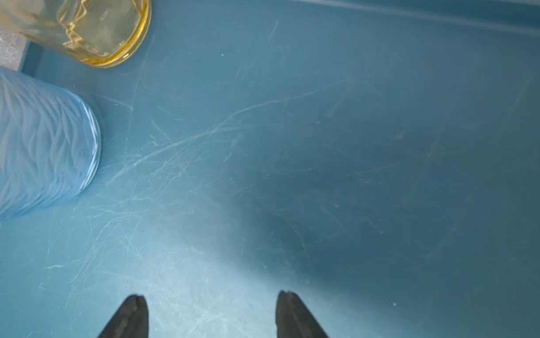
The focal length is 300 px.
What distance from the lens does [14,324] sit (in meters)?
0.17

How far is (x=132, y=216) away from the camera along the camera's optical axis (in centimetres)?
15.9

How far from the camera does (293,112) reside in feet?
0.51

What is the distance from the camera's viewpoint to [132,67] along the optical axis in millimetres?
162

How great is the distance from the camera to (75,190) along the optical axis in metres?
0.16

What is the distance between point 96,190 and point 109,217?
1.7cm

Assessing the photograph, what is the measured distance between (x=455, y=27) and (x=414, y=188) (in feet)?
0.24

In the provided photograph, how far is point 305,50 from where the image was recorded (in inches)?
6.12

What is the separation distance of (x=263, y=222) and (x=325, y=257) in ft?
0.11

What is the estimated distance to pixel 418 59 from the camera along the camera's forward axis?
15.2 centimetres

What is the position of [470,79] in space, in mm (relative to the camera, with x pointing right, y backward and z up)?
(87, -151, 39)

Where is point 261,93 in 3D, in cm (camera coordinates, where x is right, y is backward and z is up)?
(-0.6, -15.6, 3.8)

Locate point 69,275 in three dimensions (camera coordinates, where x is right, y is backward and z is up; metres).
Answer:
(-0.118, -0.162, -0.059)

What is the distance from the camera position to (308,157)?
15.4 cm

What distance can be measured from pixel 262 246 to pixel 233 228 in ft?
0.05

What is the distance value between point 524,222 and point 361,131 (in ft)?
0.23

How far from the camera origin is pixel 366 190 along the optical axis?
153 mm

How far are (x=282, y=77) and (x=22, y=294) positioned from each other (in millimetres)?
198
